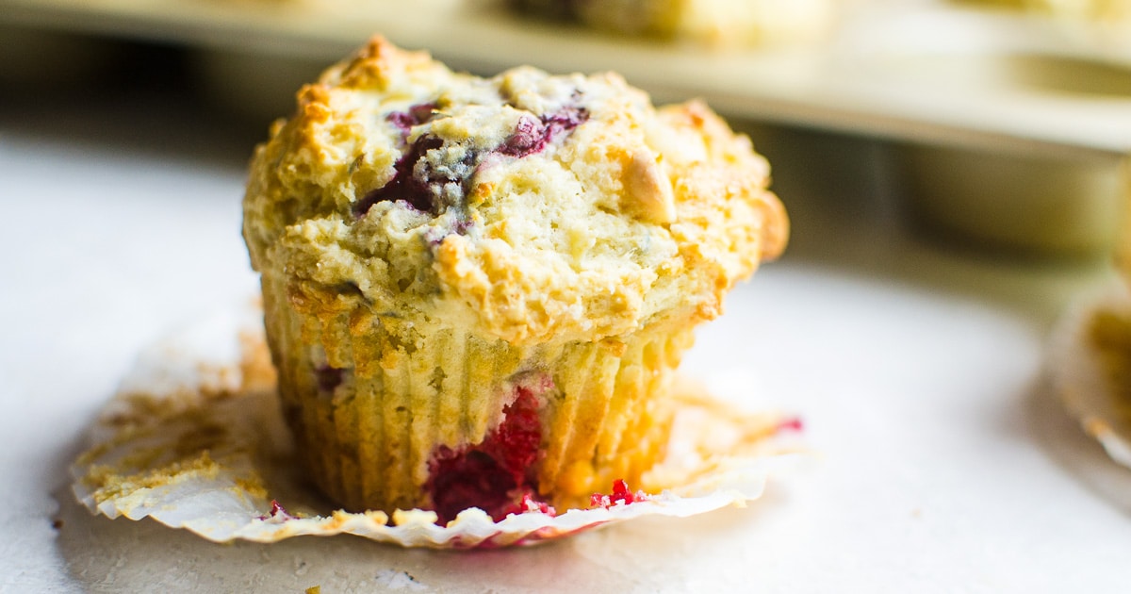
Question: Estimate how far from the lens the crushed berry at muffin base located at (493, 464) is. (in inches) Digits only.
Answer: 8.7

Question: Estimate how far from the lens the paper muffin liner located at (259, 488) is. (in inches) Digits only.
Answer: 8.6

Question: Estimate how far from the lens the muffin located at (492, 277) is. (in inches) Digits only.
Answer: 7.9

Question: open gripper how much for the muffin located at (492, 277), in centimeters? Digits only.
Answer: 7.4

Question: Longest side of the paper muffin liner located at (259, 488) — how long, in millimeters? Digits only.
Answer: 107

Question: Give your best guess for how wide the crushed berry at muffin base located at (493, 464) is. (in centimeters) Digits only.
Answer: 1.6

